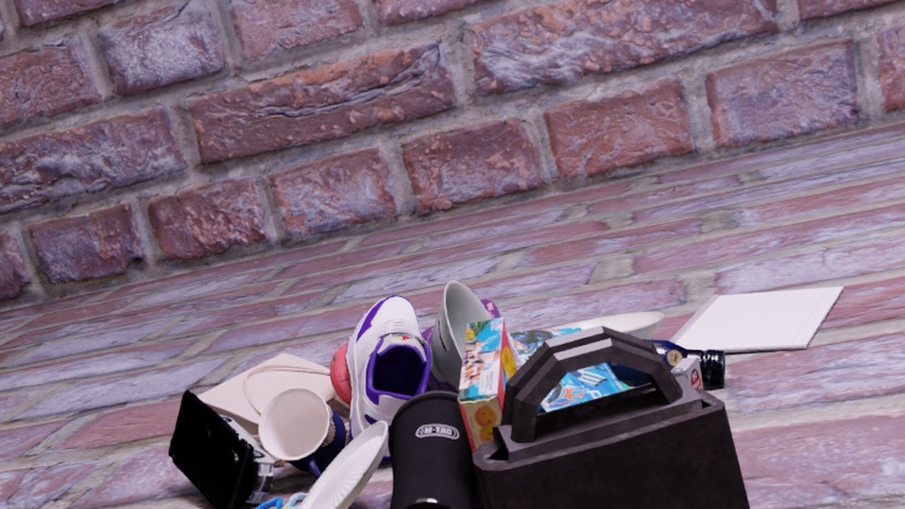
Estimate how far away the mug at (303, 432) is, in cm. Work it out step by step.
Opposite edges: (269, 402), (334, 458)
Physical size parallel to the image plane ≈ 9.9 cm
Size in the image = √((334 − 269)² + (458 − 402)²) = 86 px
Focal length ≈ 1120 px
Depth = focal length × physical size / size in the image = 1120 × 9.9 / 86 = 128.9 cm
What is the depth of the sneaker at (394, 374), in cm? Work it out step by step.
Opposite edges: (383, 298), (390, 423)
Physical size parallel to the image plane ≈ 14.8 cm
Size in the image = √((390 − 383)² + (423 − 298)²) = 125 px
Depth = focal length × physical size / size in the image = 1120 × 14.8 / 125 = 132.6 cm
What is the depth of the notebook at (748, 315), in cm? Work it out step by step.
Opposite edges: (674, 340), (842, 288)
Physical size parallel to the image plane ≈ 22.9 cm
Size in the image = √((842 − 674)² + (340 − 288)²) = 176 px
Depth = focal length × physical size / size in the image = 1120 × 22.9 / 176 = 145.7 cm
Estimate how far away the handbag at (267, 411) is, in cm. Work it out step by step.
Opposite edges: (217, 385), (323, 471)
Physical size parallel to the image plane ≈ 17.6 cm
Size in the image = √((323 − 217)² + (471 − 385)²) = 136 px
Depth = focal length × physical size / size in the image = 1120 × 17.6 / 136 = 144.9 cm
